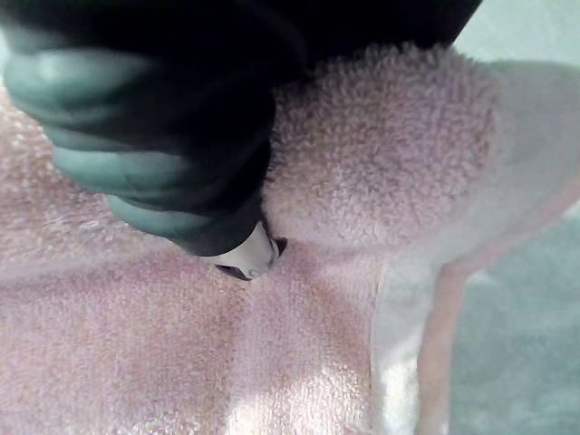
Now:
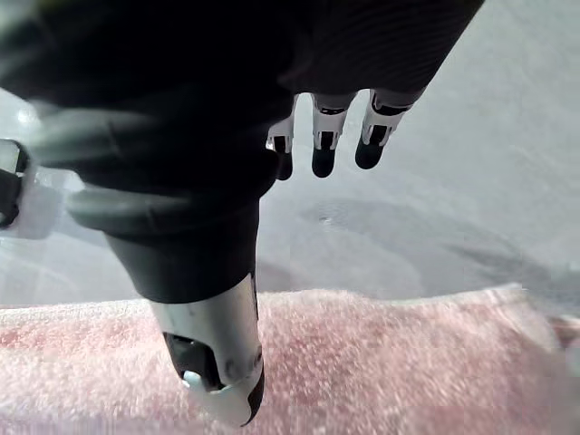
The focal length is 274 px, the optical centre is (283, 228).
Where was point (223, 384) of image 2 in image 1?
on the gripper
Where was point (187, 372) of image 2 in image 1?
on the gripper
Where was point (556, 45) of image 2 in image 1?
out of view
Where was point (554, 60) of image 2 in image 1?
out of view
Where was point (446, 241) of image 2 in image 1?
hidden
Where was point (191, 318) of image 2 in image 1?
moved
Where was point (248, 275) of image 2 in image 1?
on the gripper
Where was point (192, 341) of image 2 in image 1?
on the gripper
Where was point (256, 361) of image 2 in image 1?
on the gripper
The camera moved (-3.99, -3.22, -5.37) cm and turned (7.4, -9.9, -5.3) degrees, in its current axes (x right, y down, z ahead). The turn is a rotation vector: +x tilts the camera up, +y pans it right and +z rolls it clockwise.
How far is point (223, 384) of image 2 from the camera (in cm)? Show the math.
Same point in image 1: it moves with the camera, so can't triangulate
Depth ≈ 7.5 cm
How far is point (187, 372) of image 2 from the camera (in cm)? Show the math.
Same point in image 1: it moves with the camera, so can't triangulate
Depth ≈ 7.3 cm
